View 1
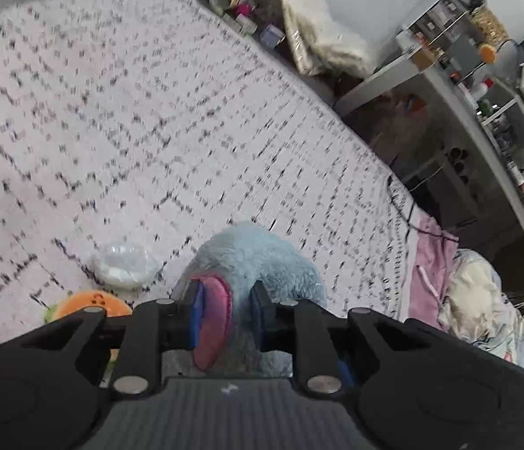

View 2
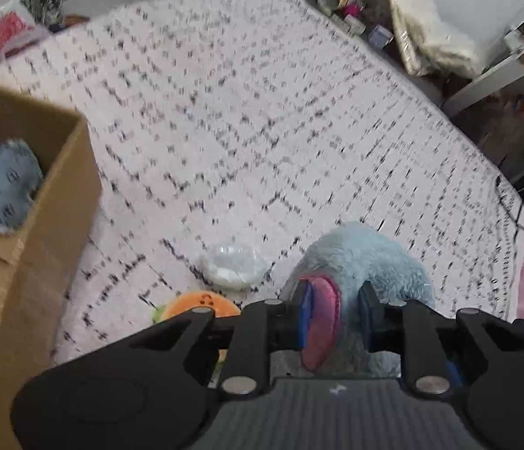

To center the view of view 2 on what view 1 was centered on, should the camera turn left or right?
right
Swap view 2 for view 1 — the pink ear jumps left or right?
left
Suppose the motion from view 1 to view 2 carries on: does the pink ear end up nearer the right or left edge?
right
